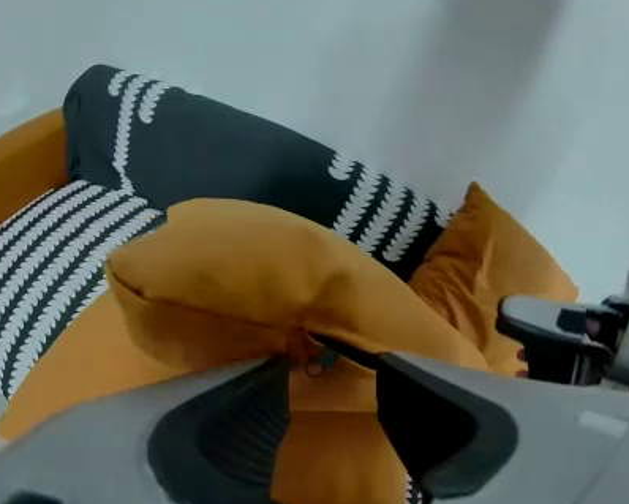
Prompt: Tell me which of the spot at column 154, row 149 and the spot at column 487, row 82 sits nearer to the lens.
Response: the spot at column 487, row 82

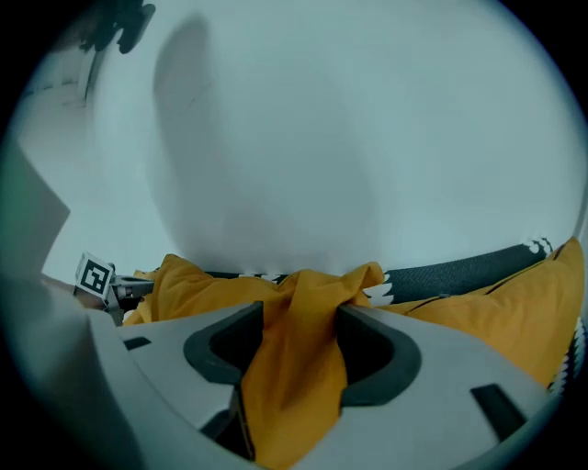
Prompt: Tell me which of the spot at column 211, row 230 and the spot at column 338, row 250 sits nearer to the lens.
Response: the spot at column 338, row 250

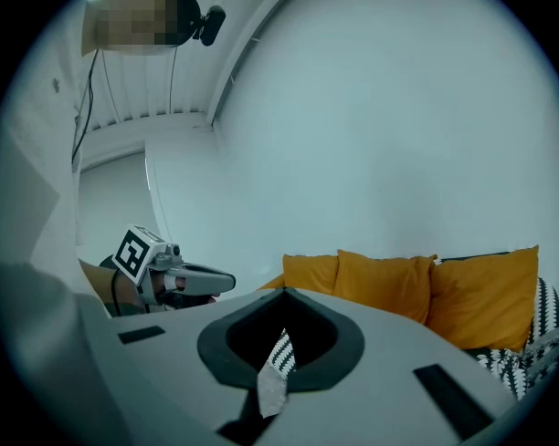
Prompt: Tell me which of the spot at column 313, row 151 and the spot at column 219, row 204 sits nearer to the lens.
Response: the spot at column 313, row 151

